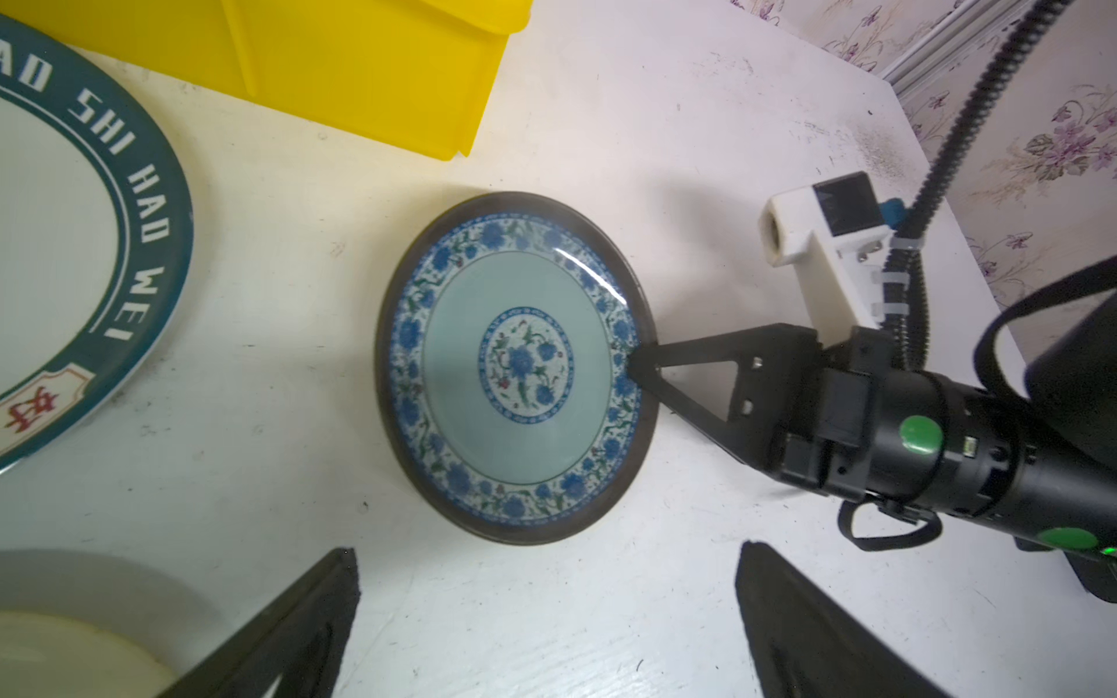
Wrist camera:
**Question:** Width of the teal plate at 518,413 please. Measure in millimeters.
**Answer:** approx. 127 mm

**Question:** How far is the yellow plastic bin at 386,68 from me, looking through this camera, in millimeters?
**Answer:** approx. 172 mm

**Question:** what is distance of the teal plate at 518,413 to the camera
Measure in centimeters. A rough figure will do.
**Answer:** approx. 19 cm

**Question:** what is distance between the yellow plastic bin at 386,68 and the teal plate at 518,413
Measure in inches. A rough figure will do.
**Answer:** approx. 6 in

